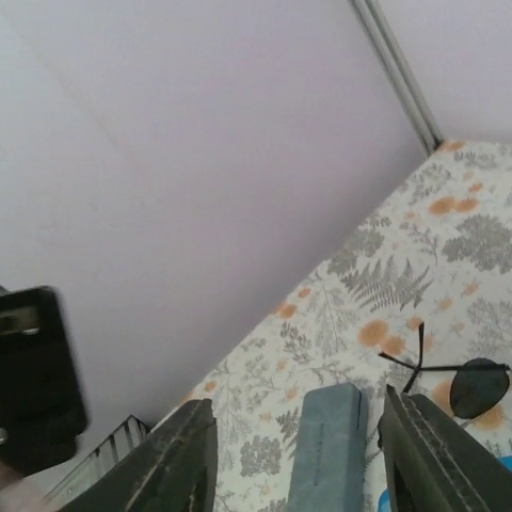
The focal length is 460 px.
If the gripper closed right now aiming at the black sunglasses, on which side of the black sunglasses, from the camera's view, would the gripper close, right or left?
left
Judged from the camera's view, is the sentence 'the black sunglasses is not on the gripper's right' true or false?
false
